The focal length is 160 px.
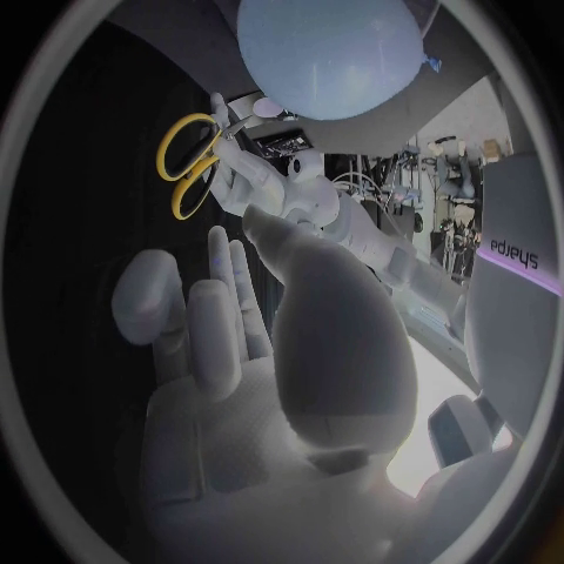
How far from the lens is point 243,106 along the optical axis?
31.6 cm

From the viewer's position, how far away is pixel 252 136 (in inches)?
18.79

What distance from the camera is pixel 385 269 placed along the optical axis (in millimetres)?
369

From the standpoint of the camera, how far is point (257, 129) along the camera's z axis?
439 mm

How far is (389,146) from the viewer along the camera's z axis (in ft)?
1.441

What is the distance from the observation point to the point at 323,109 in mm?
124

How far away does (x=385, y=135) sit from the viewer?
38.7 cm

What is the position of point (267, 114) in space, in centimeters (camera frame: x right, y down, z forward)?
(-3.1, -39.0, 36.3)

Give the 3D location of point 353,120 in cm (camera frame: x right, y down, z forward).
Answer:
(22.9, -39.4, 35.5)

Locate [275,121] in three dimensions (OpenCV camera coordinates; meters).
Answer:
(-0.008, -0.407, 0.405)

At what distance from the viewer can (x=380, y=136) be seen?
40.1 centimetres

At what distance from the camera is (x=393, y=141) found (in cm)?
40.5
